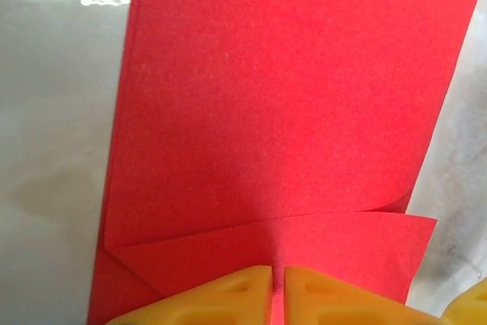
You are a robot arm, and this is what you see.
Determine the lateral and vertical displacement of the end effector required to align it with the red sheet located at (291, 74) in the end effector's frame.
0.1 inches right / 1.9 inches up
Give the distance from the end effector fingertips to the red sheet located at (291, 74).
2.0 inches
